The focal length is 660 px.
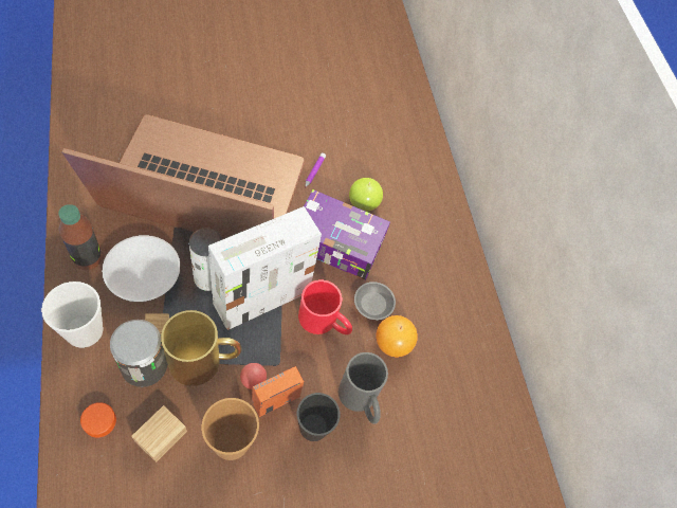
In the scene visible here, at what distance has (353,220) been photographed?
1.197 metres

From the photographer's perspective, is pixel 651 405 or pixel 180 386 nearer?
pixel 651 405

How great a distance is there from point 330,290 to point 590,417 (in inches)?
18.02

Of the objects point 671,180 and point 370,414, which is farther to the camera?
point 370,414

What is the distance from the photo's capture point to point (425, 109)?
1441mm

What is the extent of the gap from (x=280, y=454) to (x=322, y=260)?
0.358m

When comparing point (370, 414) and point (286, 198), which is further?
point (286, 198)

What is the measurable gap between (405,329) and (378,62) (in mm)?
683

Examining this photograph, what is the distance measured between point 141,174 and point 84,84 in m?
0.463

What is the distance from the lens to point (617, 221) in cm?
87.5

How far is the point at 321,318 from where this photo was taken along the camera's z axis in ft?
3.568

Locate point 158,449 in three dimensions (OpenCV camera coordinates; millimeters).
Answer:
(-272, 294, 990)

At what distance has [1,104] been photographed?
87.53 inches

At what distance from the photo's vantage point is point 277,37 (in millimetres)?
1490

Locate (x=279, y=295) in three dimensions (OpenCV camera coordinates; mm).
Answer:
(-101, 72, 1124)

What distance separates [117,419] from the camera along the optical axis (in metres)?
1.034

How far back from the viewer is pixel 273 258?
99.1 centimetres
